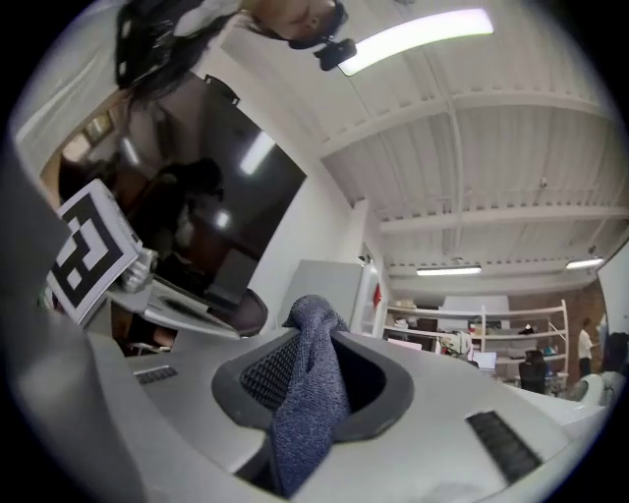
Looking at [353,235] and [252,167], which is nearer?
[252,167]

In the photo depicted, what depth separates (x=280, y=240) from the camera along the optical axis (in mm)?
1041

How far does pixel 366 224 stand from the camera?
184.0cm

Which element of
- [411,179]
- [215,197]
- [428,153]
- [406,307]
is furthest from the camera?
[406,307]

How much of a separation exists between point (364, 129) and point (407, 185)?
952mm

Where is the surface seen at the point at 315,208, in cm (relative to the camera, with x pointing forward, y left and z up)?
(140.3, 0.2, 42.6)

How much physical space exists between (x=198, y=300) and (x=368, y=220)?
1.948 m

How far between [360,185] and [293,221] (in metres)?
1.305

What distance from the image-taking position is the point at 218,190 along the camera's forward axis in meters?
0.407

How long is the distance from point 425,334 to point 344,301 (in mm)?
2564

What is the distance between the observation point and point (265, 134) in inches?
20.95

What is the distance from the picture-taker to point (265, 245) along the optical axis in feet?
1.730

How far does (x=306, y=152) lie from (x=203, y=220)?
4.585 ft

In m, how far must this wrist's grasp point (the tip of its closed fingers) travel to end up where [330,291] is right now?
0.792

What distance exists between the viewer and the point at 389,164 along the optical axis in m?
1.526

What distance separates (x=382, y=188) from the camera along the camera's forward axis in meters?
1.833

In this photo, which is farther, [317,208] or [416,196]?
[416,196]

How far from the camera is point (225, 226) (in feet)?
1.396

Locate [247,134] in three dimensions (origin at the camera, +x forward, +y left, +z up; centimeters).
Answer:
(47.1, 27.8, 47.9)

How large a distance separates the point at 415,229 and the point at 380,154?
3.938ft

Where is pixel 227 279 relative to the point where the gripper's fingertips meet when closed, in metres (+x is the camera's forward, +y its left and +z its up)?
(0.318, 0.274, -0.032)

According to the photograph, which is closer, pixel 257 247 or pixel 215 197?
pixel 215 197

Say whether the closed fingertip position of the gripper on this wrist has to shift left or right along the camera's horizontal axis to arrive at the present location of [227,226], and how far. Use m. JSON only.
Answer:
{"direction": "left", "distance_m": 0.277}

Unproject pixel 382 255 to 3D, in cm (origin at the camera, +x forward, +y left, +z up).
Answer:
(235.9, -111.6, -5.6)

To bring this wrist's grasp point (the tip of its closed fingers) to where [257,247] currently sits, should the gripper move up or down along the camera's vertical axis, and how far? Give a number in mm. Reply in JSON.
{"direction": "up", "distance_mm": 73}

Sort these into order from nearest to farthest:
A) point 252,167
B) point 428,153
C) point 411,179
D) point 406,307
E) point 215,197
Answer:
point 215,197 → point 252,167 → point 428,153 → point 411,179 → point 406,307

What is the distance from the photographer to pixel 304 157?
1.337 meters
